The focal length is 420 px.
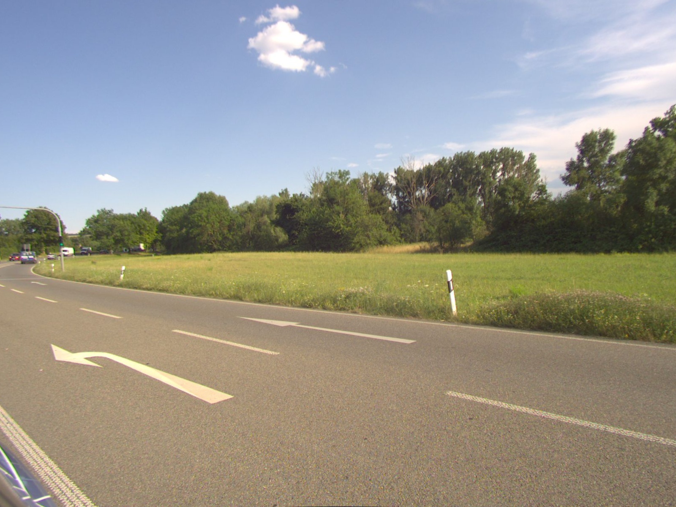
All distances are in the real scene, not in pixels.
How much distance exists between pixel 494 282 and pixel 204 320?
940 cm

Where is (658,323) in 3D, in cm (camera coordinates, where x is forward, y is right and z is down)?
(680, 520, 110)

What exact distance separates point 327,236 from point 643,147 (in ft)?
145

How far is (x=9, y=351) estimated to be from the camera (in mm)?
6836

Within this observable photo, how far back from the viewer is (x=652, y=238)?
3326 cm

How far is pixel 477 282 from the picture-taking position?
1472cm

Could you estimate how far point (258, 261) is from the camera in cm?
3372

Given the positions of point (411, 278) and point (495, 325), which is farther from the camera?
point (411, 278)

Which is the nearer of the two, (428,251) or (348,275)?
(348,275)

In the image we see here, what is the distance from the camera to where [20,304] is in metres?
14.4

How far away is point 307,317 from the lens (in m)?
9.96

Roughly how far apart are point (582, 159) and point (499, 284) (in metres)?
36.0

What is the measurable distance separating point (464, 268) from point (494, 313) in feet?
45.3

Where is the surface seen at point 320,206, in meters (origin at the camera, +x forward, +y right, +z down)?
(76.60, -3.17, -8.28)

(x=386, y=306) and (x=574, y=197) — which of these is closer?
(x=386, y=306)

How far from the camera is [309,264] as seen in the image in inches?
1121

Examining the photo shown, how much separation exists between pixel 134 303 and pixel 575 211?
123 feet

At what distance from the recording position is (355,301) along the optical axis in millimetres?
10848

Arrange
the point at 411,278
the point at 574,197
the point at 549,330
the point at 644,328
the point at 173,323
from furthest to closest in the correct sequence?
the point at 574,197 > the point at 411,278 > the point at 173,323 > the point at 549,330 > the point at 644,328

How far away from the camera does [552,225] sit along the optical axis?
40594 mm

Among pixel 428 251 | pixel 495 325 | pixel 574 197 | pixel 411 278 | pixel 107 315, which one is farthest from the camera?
pixel 428 251

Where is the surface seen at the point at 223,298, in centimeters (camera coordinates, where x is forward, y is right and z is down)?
(1473, -399, 151)

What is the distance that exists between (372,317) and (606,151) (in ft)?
136
